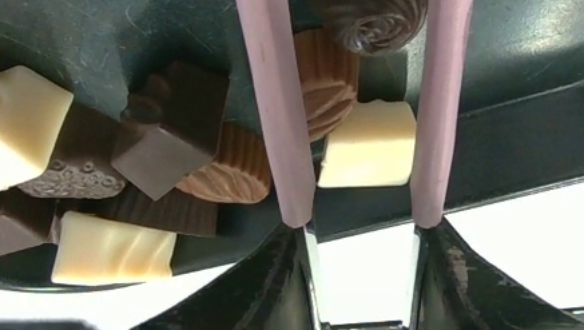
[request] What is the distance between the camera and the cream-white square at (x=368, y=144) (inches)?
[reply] 6.2
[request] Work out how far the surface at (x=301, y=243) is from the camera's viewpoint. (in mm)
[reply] 114
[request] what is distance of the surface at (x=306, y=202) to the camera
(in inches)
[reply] 4.8
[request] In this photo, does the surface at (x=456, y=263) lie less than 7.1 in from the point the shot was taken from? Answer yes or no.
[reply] yes
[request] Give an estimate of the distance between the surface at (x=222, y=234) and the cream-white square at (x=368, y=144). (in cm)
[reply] 6.8
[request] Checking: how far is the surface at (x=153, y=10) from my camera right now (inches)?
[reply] 5.3
